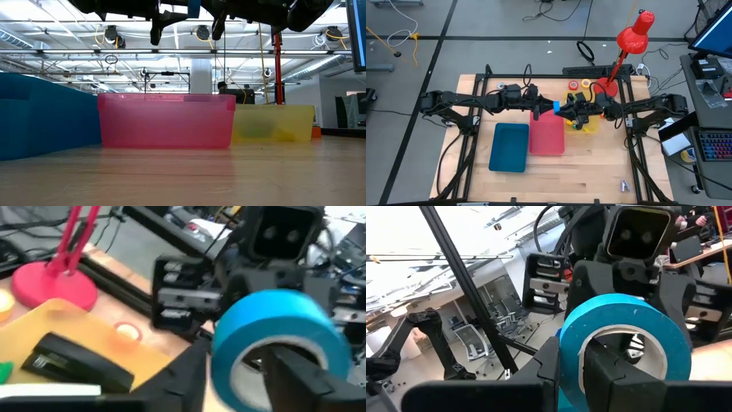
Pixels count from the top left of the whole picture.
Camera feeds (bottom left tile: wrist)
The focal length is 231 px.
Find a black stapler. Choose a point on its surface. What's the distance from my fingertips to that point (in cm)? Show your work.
Where the fingertips would meet: pixel (231, 346), depth ≈ 11.0 cm
Black stapler: pixel (75, 364), depth ≈ 32.2 cm
Forward = object depth − fingertip depth = 32.2 − 11.0 = 21.2 cm
Right of the fingertips ≈ -20.1 cm
Down from the fingertips ≈ 6.3 cm
Total distance = √(forward² + right² + down²) = √(21.2² + (-20.1)² + 6.3²) = 29.9 cm
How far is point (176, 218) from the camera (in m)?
0.952
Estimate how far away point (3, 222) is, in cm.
193.6
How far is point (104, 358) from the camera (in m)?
0.349
